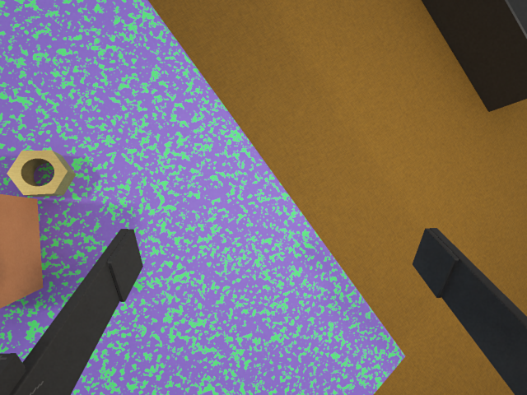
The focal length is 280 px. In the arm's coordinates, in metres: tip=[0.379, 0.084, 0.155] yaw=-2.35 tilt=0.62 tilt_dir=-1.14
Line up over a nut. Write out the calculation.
Nut: pixel (29, 167)
Going straight down, the gripper lands at: (233, 232)
Gap right in the image ≈ -0.123 m
Gap up in the image ≈ 0.041 m
Image right, in the arm's axes = (cos(yaw), sin(yaw)) = (cos(-2.35), sin(-2.35)) = (-0.703, -0.711)
Image up, in the arm's axes = (-sin(yaw), cos(yaw)) = (0.711, -0.703)
Move = gap right * image right + gap up * image up = -0.123 * (-0.703, -0.711) + 0.041 * (0.711, -0.703) = (0.116, 0.059) m
Target = tip + move = (0.379, 0.084) + (0.116, 0.059) = (0.495, 0.143) m
Distance to move = sqrt(0.116^2 + 0.059^2) = 0.130 m
Lined up before the move (within 0.02 m)? 0.130 >= 0.02, so no
